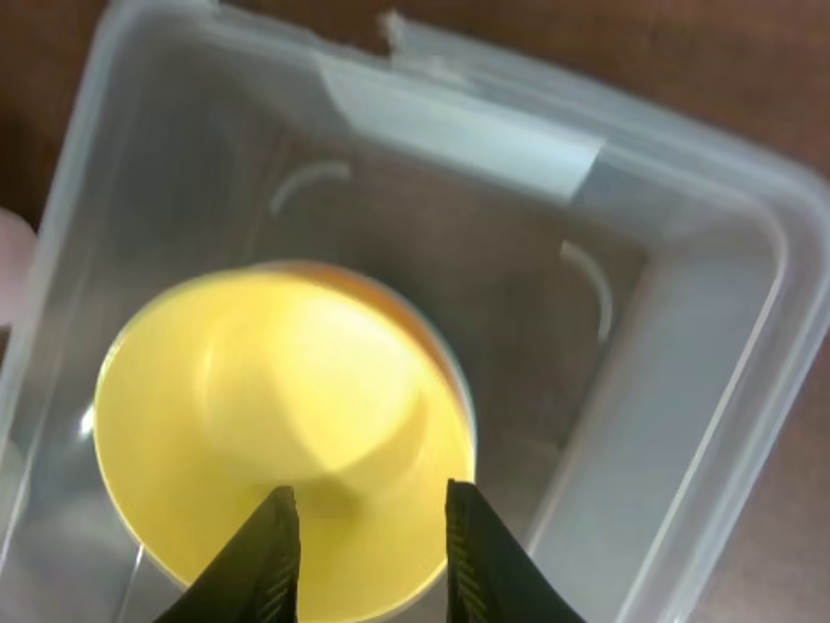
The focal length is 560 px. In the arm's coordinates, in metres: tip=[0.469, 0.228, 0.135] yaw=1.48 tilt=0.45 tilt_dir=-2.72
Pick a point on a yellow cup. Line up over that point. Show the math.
Yellow cup: at (280, 381)
Spot straight below the gripper: (427, 401)
Gap right in the image ≈ -0.055 m
Gap up in the image ≈ 0.004 m
Image right, in the arm's axes = (cos(yaw), sin(yaw)) = (cos(1.48), sin(1.48)) = (0.091, 0.996)
Image up, in the arm's axes = (-sin(yaw), cos(yaw)) = (-0.996, 0.091)
Move = gap right × image right + gap up × image up = -0.055 × (0.091, 0.996) + 0.004 × (-0.996, 0.091) = (-0.009, -0.054) m
New position = tip + move = (0.469, 0.228) + (-0.009, -0.054) = (0.460, 0.174) m
Distance to move = √((-0.009)² + (-0.054)²) = 0.055 m
Lined up to begin with (within 0.02 m)? 0.055 ≥ 0.02, so no
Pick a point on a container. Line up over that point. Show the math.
Container: at (618, 253)
Spot straight below the gripper: (427, 401)
Gap right in the image ≈ 0.068 m
Gap up in the image ≈ 0.052 m
Image right, in the arm's axes = (cos(yaw), sin(yaw)) = (cos(1.48), sin(1.48)) = (0.091, 0.996)
Image up, in the arm's axes = (-sin(yaw), cos(yaw)) = (-0.996, 0.091)
Move = gap right × image right + gap up × image up = 0.068 × (0.091, 0.996) + 0.052 × (-0.996, 0.091) = (-0.046, 0.072) m
New position = tip + move = (0.469, 0.228) + (-0.046, 0.072) = (0.423, 0.300) m
Distance to move = √((-0.046)² + 0.072²) = 0.085 m
Lined up to begin with (within 0.02 m)? 0.085 ≥ 0.02, so no
